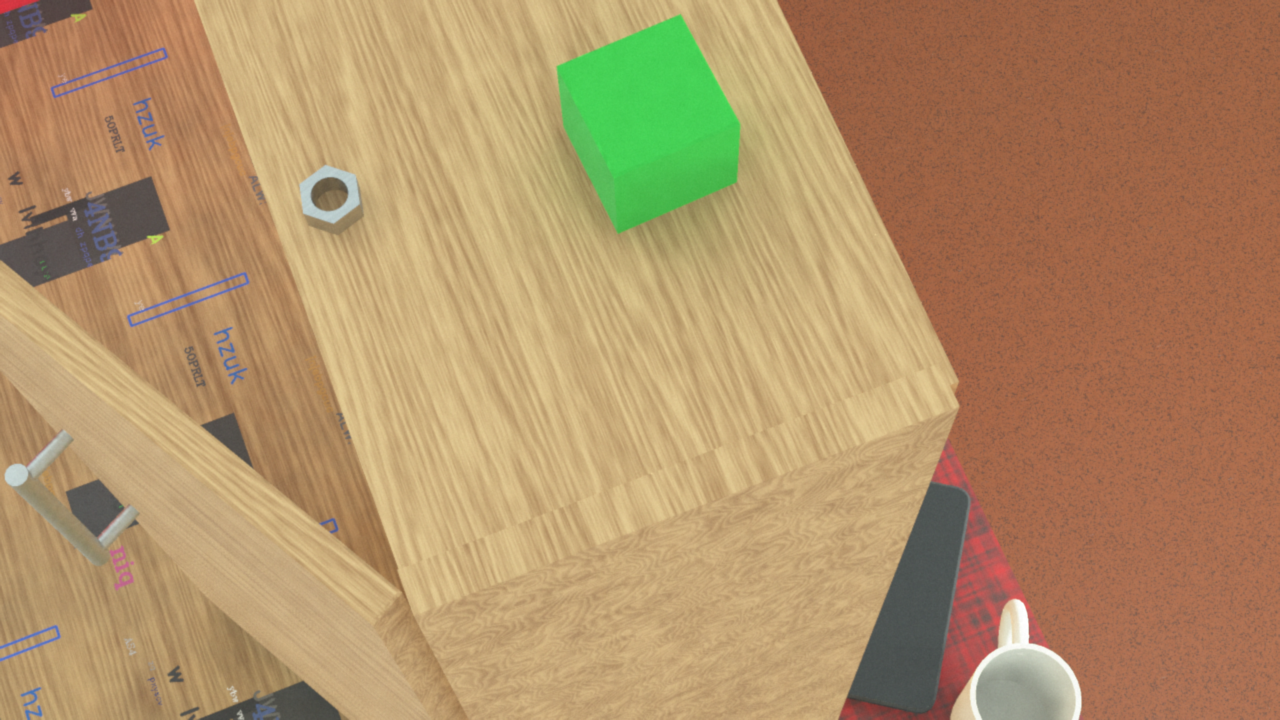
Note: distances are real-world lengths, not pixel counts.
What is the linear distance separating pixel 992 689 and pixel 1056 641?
0.924 m

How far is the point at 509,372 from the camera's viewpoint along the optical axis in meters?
0.672

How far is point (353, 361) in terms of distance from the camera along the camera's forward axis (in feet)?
2.211

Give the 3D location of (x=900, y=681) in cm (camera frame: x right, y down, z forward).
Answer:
(16.8, 20.7, 130.5)

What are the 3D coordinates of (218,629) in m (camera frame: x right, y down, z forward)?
(-0.278, 0.178, 1.334)

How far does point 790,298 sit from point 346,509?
2.415 ft

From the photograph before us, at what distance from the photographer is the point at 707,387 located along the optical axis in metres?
0.668

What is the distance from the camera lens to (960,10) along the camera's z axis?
2.474 meters

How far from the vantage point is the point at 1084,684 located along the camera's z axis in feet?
7.153

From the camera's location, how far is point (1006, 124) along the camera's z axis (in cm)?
241.8

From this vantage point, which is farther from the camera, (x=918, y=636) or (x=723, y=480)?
(x=918, y=636)

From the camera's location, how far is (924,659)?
51.55 inches

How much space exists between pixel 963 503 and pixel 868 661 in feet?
0.412

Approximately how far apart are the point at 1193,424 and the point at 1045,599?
27.0cm

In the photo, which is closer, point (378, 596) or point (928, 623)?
point (378, 596)

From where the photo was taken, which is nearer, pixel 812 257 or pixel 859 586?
pixel 812 257

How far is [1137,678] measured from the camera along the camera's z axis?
2.181m
